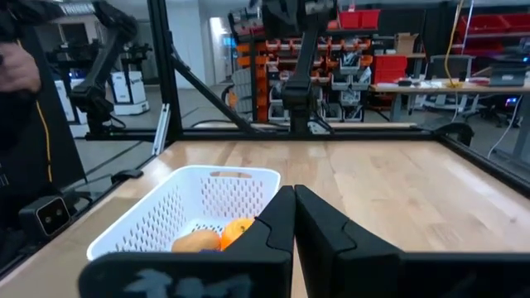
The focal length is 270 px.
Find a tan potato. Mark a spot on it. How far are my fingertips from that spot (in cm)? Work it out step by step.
Where the fingertips would meet: at (291, 195), depth: about 10.9 cm
Tan potato: at (203, 239), depth: about 29.5 cm
Forward = object depth - fingertip depth = 29.5 - 10.9 = 18.6 cm
Right of the fingertips: about -8.0 cm
Down from the fingertips: about 8.1 cm
Distance = sqrt(forward^2 + right^2 + down^2) = sqrt(18.6^2 + (-8.0)^2 + 8.1^2) = 21.8 cm
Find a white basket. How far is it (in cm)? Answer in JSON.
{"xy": [201, 198], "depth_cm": 38.4}
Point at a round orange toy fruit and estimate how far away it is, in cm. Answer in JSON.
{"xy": [233, 228], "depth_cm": 30.2}
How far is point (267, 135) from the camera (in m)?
0.743
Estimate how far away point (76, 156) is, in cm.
223.8
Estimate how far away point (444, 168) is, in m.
0.543
